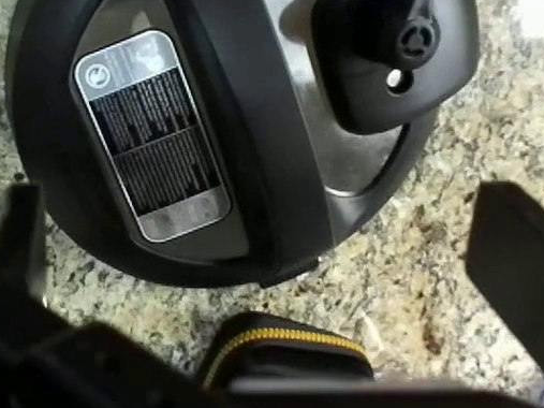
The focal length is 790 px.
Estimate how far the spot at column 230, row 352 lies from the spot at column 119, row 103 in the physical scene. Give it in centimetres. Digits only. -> 17.3
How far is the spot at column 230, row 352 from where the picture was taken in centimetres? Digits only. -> 45.9
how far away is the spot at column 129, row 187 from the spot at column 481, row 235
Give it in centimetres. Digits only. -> 23.2
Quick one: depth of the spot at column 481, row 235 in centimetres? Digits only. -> 17.0
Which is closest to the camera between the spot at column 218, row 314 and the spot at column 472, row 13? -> spot at column 472, row 13
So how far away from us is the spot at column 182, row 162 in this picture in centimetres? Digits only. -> 37.6
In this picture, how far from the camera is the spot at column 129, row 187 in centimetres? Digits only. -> 37.5
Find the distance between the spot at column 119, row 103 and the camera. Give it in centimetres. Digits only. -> 35.3
